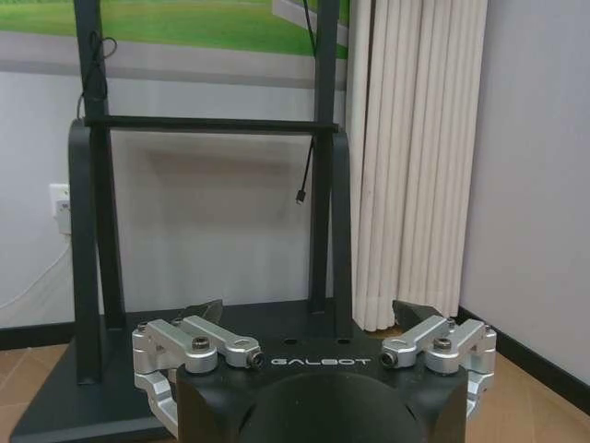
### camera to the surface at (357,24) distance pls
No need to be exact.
0.88 m.

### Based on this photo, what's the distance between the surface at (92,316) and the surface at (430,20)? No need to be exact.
1.03 m.

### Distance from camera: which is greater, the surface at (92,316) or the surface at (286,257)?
The surface at (286,257).

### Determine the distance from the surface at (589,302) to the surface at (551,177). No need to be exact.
0.28 m.

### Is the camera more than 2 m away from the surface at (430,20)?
No.

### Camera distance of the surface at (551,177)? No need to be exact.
0.82 m.

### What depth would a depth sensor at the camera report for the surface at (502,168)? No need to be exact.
0.95 m.

